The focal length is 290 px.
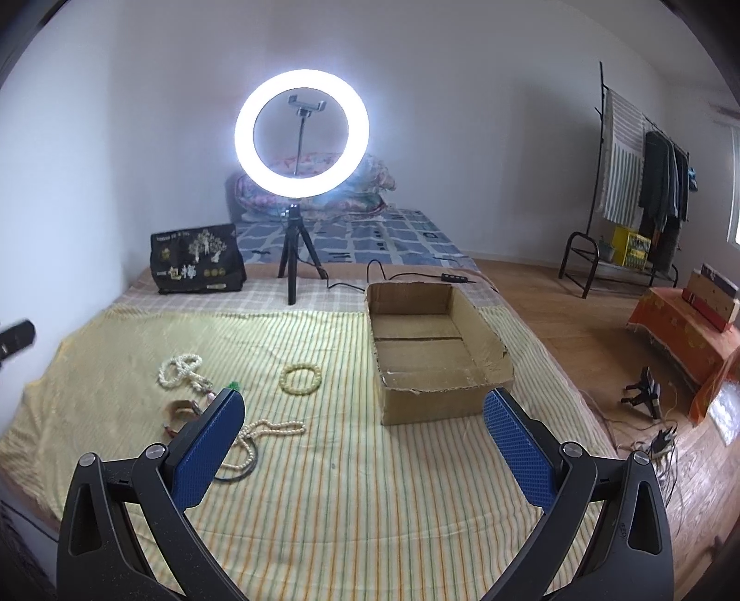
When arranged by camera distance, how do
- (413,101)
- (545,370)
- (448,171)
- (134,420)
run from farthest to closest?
1. (448,171)
2. (413,101)
3. (545,370)
4. (134,420)

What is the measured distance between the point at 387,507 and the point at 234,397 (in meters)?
0.217

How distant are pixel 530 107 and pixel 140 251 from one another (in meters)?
2.246

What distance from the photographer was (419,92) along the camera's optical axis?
1.348 metres

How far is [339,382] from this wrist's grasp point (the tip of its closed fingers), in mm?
257

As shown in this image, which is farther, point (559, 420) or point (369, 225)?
point (369, 225)

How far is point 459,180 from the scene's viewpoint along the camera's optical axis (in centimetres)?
163.9

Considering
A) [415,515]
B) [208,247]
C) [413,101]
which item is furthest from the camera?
[413,101]

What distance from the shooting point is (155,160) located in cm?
60.7

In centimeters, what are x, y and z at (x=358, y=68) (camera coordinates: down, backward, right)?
(-144.2, -126.6, -3.8)

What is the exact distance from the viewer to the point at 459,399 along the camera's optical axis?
29.6 centimetres

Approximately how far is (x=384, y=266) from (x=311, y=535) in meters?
0.652

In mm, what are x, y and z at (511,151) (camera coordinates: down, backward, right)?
(-1039, -1511, 980)

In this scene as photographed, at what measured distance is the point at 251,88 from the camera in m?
1.160

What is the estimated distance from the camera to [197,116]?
759 millimetres

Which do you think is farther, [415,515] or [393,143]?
[393,143]

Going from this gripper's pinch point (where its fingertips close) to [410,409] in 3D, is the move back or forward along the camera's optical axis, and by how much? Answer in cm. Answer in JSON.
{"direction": "forward", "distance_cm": 17.1}

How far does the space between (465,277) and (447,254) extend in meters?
0.246

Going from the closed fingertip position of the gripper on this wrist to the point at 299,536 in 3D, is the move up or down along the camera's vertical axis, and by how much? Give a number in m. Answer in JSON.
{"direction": "down", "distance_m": 0.171}

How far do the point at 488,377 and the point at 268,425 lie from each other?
0.301 meters

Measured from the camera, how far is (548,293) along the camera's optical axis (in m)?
1.476

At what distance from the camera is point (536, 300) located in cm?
138.3

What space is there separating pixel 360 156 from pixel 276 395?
1.415ft

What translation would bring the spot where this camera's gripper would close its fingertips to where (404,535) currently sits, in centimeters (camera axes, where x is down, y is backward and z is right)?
(17.2, -6.7, 3.6)

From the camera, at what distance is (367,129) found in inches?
17.59

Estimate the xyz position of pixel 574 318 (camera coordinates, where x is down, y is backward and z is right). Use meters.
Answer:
(0.061, -1.223, 1.126)
